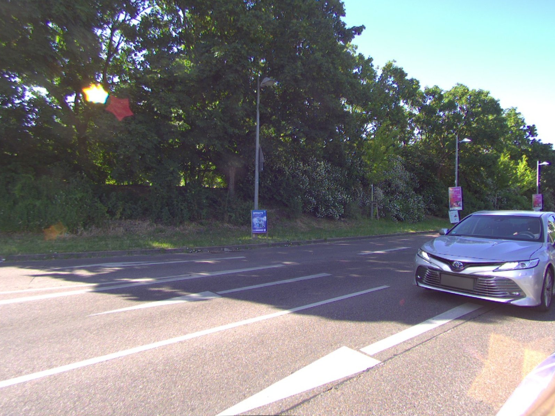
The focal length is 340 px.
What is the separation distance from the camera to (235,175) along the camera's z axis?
65.2ft

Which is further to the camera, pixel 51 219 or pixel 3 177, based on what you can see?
pixel 3 177

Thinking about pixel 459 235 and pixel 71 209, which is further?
pixel 71 209

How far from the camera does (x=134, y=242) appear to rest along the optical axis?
1123cm

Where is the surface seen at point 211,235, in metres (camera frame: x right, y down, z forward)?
(-2.67, 1.05, 13.78)

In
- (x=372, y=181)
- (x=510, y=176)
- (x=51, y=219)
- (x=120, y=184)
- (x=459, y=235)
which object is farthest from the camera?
(x=510, y=176)

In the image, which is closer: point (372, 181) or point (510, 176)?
point (372, 181)

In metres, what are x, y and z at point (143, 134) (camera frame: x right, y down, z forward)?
(-4.71, -2.47, 11.86)

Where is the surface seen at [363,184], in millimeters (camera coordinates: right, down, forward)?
(6258, -1634, 25334)

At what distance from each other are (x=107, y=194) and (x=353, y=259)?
36.8 feet

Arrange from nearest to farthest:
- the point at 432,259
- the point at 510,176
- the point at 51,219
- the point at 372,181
the point at 432,259, the point at 51,219, the point at 372,181, the point at 510,176

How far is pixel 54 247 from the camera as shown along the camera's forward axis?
9622 millimetres

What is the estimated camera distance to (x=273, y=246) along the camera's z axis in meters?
13.0

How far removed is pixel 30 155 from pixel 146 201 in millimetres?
5248

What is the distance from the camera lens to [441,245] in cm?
588

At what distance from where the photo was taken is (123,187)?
15942 millimetres

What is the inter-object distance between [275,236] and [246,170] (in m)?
6.62

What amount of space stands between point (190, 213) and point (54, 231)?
5.16 meters

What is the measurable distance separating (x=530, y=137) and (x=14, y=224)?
58.5 metres

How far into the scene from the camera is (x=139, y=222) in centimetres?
1361

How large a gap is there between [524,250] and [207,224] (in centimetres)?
1198

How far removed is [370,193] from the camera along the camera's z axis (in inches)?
997

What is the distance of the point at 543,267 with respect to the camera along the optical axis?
16.4 ft
